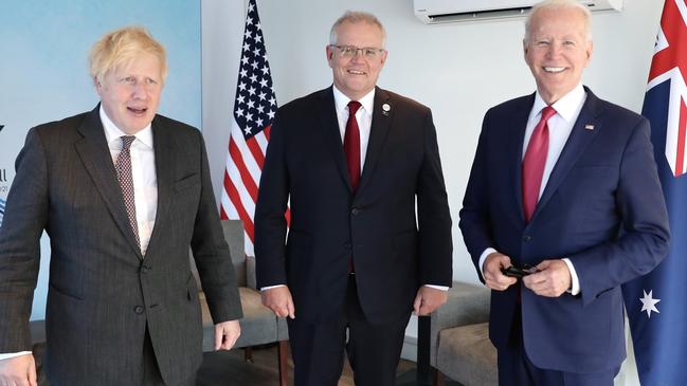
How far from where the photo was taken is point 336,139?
2.31 metres

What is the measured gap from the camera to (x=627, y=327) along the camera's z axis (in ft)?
11.0

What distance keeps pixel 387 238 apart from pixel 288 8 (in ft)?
10.7

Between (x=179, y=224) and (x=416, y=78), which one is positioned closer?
(x=179, y=224)

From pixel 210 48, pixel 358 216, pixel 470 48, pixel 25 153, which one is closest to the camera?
pixel 25 153

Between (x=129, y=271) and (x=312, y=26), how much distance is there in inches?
137

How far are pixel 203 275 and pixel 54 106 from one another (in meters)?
2.59

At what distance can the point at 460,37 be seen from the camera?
4.08m

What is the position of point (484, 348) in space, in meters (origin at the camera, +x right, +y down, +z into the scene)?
(0.66, 0.73, 3.14)

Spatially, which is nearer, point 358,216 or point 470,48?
point 358,216

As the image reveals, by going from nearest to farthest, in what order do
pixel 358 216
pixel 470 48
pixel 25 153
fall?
1. pixel 25 153
2. pixel 358 216
3. pixel 470 48

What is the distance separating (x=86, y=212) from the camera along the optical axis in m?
1.75

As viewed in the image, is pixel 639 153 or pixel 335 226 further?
pixel 335 226

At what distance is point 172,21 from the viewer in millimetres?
4707

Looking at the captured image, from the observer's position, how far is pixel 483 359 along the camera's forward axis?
10.1 feet

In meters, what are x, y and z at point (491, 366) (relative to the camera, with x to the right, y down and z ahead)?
(0.67, 0.79, 3.01)

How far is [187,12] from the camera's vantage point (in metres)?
4.78

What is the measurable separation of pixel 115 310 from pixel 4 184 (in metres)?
2.60

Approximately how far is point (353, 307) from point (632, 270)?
0.93m

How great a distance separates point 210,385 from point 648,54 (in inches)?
120

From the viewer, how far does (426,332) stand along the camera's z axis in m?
3.43

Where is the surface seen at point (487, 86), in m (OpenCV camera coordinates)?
(0.86, -0.64, 3.99)

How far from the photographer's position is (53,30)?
13.5 feet
